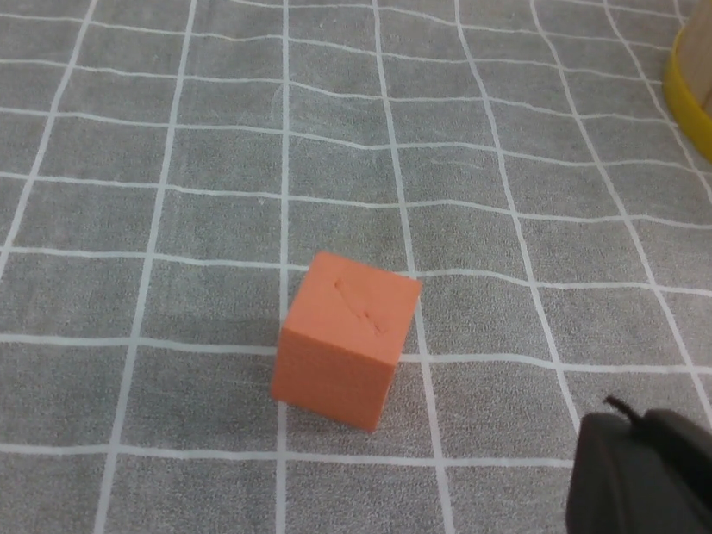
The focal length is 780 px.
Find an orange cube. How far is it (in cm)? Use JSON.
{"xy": [346, 341], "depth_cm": 22.2}
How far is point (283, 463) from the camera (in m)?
0.23
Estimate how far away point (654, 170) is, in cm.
35.7
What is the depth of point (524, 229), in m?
0.32
